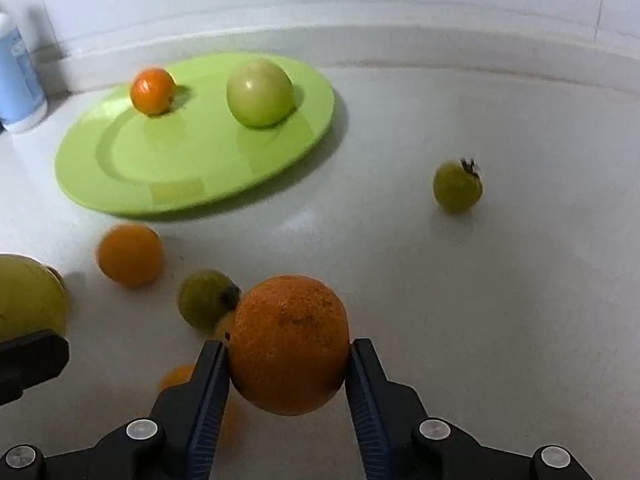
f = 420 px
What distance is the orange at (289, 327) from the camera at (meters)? 0.10 m.
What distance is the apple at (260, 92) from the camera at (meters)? 0.27 m.
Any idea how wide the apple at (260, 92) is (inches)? 2 in.
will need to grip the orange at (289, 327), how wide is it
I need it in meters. 0.03 m.
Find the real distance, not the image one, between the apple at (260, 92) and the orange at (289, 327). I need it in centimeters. 21 cm.
